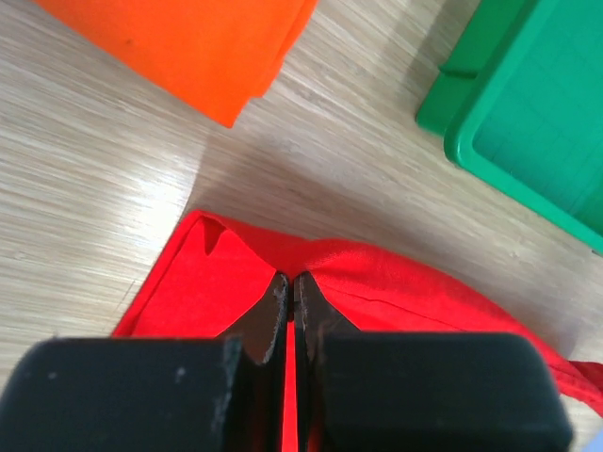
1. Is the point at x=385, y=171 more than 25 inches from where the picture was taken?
Nope
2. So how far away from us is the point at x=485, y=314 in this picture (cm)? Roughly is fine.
32 centimetres
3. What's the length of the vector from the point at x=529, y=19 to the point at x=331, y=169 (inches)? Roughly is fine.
5 inches
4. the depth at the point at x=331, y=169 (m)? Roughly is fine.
0.25 metres
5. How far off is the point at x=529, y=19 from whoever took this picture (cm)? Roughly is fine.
18 centimetres
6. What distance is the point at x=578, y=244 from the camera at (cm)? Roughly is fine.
40 centimetres
